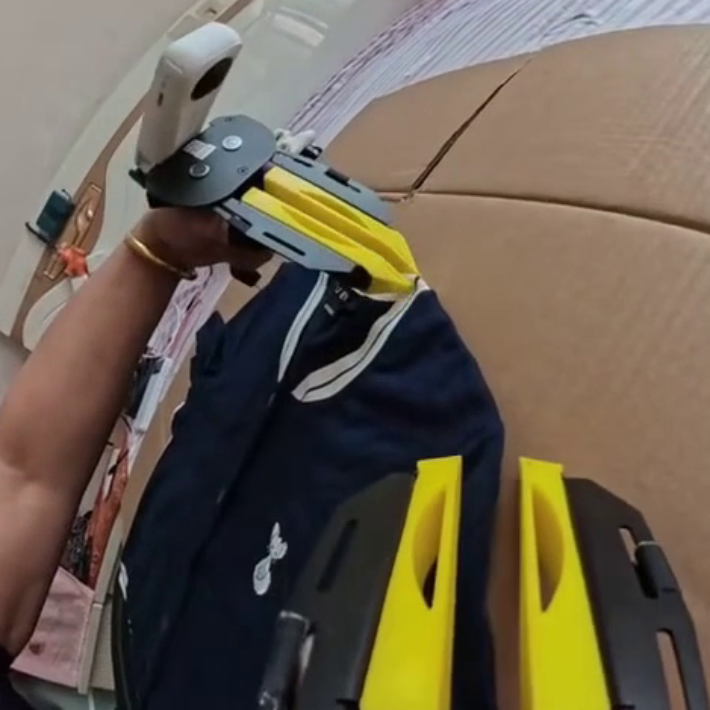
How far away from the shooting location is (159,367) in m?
1.763

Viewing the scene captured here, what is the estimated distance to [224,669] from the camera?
48.4 cm

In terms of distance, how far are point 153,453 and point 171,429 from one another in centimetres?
25.3

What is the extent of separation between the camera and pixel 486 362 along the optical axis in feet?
1.256

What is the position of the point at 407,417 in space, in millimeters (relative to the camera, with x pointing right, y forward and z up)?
(50, 407, -58)

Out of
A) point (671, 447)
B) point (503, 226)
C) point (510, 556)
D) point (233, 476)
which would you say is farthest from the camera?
point (233, 476)

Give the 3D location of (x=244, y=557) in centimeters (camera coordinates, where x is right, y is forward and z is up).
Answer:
(-16.4, 54.2, -26.0)

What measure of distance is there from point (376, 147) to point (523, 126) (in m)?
0.518

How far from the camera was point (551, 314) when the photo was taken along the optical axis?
0.352 meters

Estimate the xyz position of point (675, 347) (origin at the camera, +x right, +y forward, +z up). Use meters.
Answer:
(0.219, 0.245, 0.018)

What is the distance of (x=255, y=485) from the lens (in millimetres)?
597

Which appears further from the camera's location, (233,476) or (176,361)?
(176,361)

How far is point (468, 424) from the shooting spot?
34.1cm

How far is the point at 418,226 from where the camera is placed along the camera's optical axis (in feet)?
2.075

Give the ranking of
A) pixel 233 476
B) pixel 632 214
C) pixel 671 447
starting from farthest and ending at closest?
pixel 233 476, pixel 632 214, pixel 671 447

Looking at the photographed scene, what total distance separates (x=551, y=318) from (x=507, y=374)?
0.063m

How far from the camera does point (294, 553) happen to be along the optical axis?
45.4 cm

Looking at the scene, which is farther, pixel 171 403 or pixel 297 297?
pixel 171 403

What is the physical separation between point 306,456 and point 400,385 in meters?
0.162

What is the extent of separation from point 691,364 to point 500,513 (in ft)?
0.584

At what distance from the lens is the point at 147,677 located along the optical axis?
72.0cm

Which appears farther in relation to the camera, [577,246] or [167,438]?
[167,438]

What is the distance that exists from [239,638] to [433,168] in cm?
76.9
